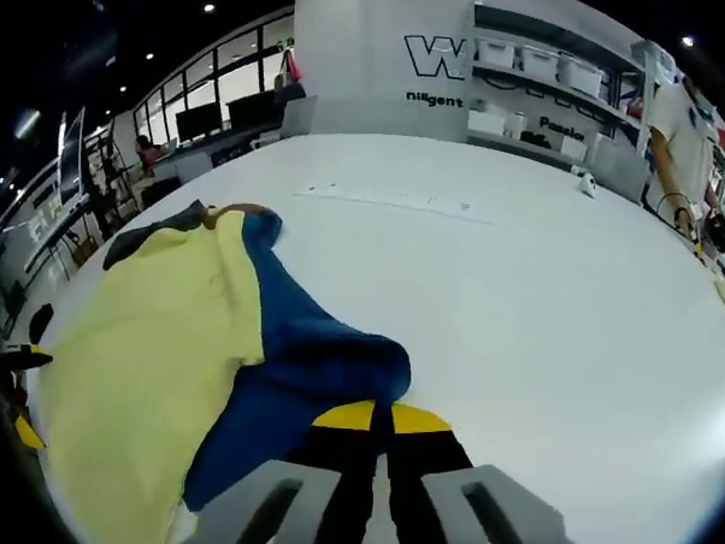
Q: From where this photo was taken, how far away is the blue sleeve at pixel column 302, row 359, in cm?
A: 13.3 centimeters
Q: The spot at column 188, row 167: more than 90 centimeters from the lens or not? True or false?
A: True
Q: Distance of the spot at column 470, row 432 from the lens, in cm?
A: 10.9 centimeters
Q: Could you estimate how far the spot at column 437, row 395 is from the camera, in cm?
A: 12.9 centimeters
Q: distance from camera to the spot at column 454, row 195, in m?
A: 0.352 meters
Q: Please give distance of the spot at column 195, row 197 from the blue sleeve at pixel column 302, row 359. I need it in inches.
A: 19.4 inches
